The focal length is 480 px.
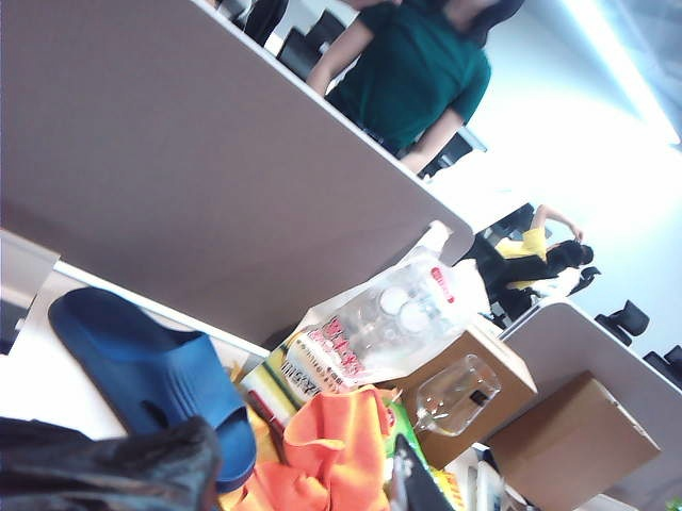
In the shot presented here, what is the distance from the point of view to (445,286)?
0.61 m

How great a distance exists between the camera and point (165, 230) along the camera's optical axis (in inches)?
21.86

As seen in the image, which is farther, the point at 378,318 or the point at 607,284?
the point at 607,284

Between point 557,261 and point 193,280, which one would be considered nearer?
point 193,280

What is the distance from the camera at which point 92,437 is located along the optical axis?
0.42m

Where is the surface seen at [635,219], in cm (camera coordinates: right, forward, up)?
(261.7, 442.2, 31.0)

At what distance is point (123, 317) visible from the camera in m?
0.54

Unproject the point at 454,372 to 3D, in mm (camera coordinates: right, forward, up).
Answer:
(140, 634, -155)

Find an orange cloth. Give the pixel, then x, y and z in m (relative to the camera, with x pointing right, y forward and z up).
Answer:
[331,459], at (-0.016, 0.514, -0.217)

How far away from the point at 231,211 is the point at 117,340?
182 millimetres

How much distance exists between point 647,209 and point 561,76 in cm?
149.7

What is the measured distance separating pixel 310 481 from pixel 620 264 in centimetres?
451.7

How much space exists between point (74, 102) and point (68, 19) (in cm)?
7.4

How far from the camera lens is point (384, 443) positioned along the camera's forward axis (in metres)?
0.54

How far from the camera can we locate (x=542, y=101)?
469.8 cm

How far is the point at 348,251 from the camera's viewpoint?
0.62 meters

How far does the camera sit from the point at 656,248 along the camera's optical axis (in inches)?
163.92

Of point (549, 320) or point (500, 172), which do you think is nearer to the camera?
point (549, 320)
